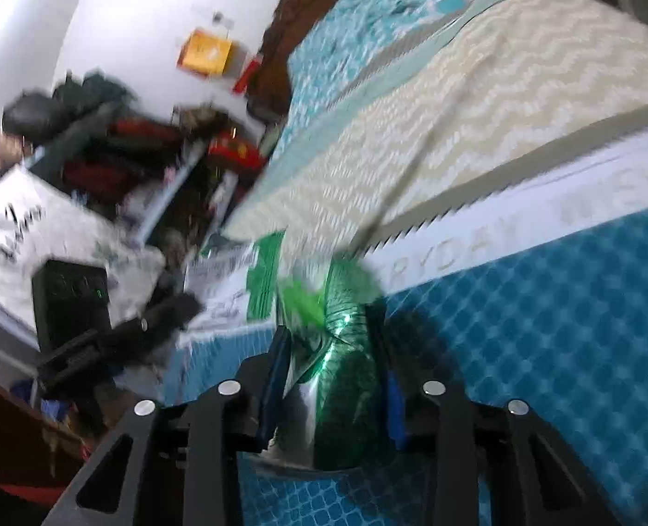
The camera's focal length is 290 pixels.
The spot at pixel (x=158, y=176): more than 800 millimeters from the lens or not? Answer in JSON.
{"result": true}
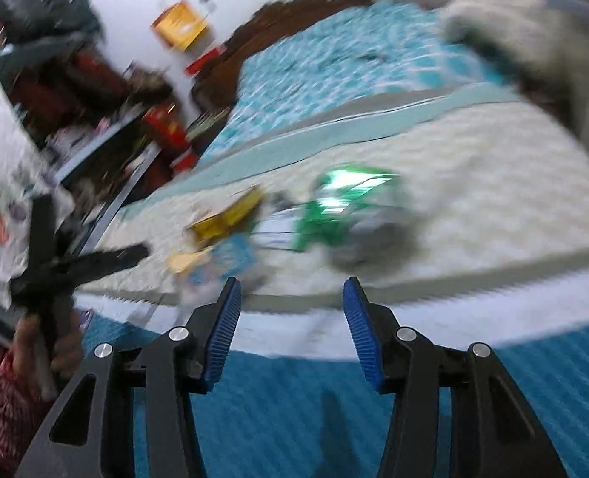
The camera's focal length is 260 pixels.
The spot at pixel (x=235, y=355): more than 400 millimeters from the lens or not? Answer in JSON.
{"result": false}
